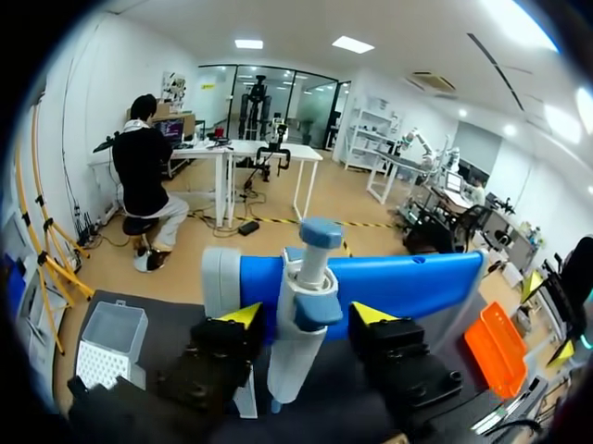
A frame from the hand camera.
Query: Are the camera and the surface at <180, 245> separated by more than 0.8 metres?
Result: Yes.
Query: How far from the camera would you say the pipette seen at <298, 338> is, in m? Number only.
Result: 0.085
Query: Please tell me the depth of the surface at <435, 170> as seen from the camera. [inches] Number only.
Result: 87.3
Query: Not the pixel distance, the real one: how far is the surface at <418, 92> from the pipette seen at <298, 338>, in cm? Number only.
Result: 563.5
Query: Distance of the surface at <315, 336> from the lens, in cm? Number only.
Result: 8.5
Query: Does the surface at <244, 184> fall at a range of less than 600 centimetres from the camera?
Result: Yes.
